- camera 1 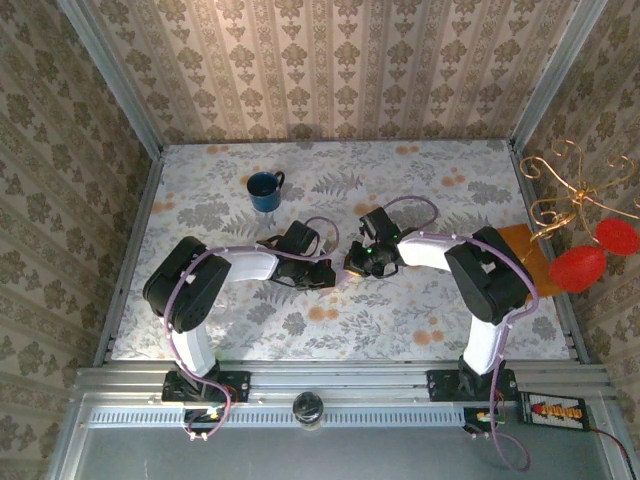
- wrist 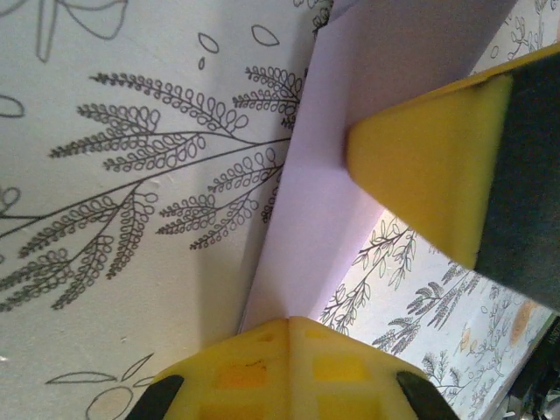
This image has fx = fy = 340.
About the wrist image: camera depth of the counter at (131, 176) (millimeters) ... 61
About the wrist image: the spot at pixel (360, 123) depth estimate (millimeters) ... 83
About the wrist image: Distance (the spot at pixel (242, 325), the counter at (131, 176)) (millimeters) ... 45
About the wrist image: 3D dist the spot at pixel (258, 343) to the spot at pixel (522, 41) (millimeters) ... 168
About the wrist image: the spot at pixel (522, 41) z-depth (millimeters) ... 148
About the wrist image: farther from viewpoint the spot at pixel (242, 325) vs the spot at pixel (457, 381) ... spot at pixel (457, 381)
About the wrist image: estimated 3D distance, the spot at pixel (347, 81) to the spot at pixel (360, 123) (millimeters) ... 12
